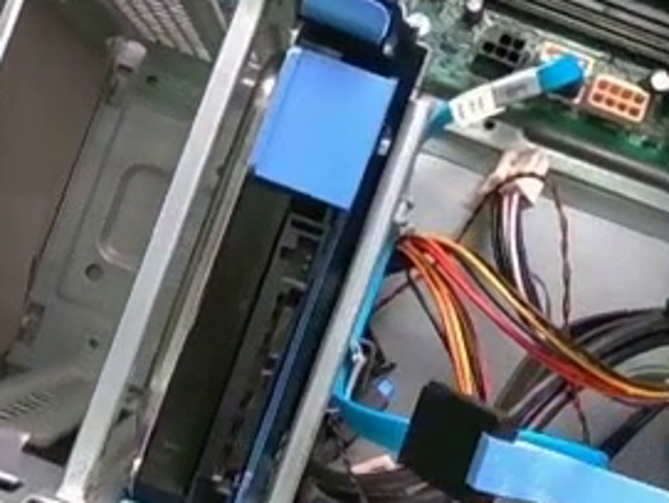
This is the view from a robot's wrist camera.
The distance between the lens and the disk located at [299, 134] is 0.19 m.
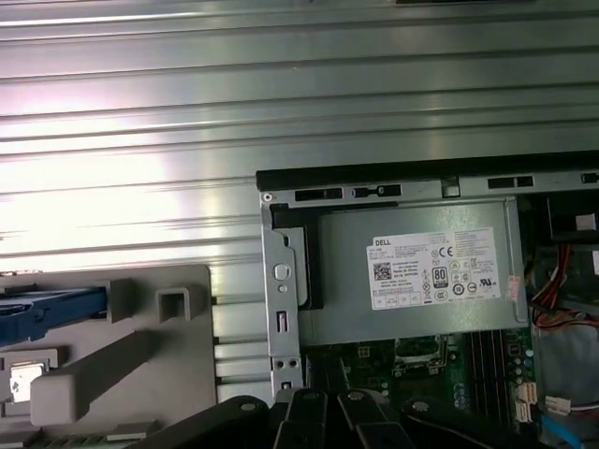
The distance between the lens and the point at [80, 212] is 0.37 m.
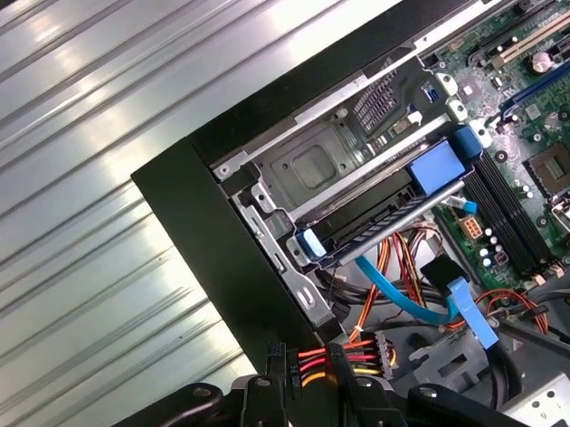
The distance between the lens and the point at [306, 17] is 0.36 m.
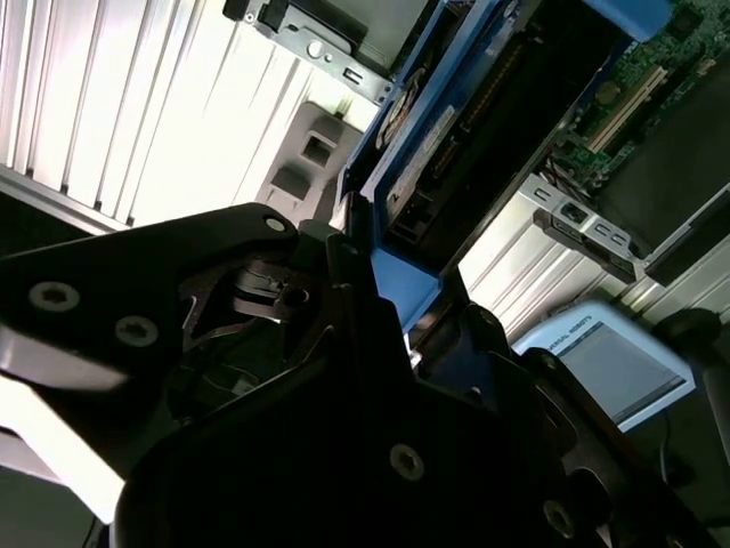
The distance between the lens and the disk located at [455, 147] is 0.13 m.
